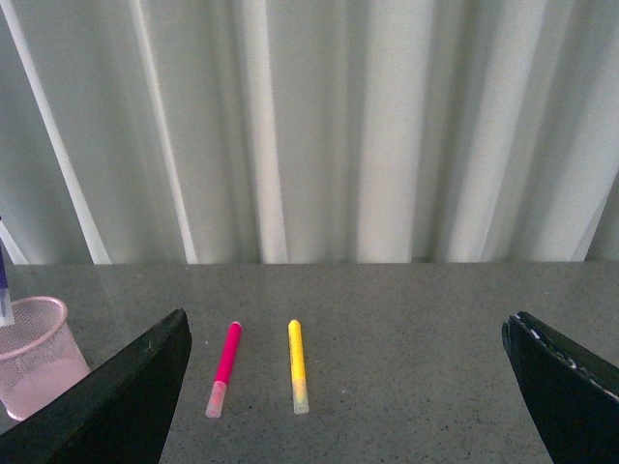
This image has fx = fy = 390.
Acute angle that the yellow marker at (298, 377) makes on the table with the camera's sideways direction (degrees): 85 deg
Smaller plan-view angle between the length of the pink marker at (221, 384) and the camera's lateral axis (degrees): 88 deg
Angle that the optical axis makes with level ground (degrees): 28 deg
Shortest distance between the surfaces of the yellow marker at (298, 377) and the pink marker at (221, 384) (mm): 61 millimetres
